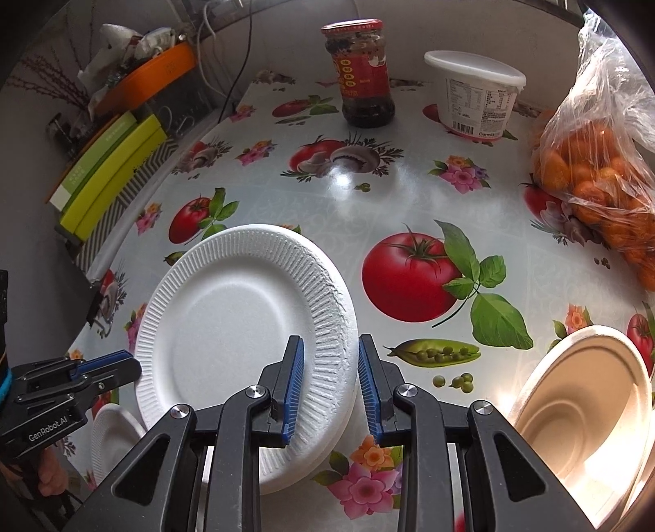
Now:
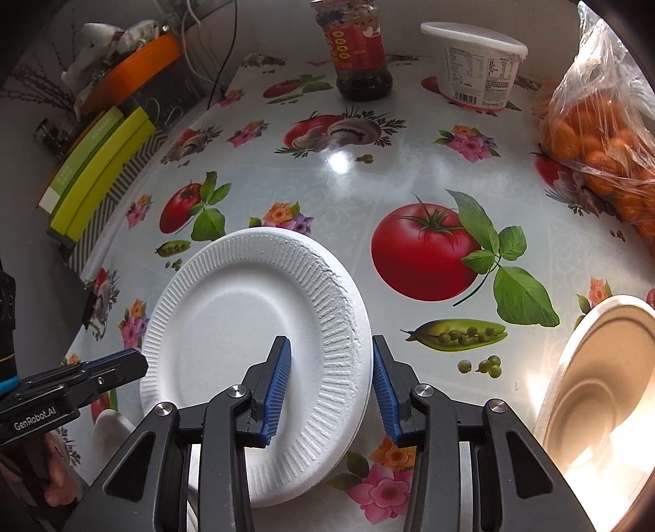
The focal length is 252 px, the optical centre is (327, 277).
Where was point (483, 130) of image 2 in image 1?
[476, 161]
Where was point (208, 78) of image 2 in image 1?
[221, 91]
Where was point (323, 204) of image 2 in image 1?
[322, 230]
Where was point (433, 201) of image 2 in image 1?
[422, 231]
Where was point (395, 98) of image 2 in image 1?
[396, 126]
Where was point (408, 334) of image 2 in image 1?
[389, 350]
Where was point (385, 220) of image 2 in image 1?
[376, 247]
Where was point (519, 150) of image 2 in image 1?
[510, 181]
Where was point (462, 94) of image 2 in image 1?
[460, 124]
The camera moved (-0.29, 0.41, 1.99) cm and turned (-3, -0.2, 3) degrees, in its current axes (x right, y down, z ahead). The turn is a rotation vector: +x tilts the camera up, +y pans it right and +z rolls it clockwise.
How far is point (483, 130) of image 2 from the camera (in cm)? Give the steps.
In image 1: (476, 161)
Lens distortion: too large to triangulate
Estimated depth ≈ 17.6 cm
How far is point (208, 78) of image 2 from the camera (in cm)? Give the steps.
In image 1: (221, 91)
Lens distortion: too large to triangulate
Estimated depth ≈ 39.1 cm
